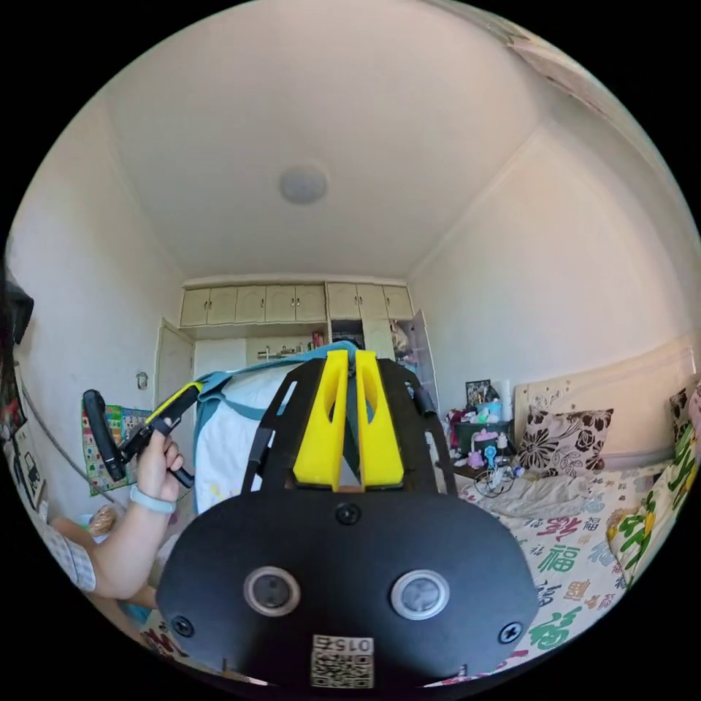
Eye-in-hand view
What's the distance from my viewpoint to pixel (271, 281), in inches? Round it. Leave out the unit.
106
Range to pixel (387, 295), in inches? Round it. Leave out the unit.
119
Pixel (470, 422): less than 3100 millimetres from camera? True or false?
true
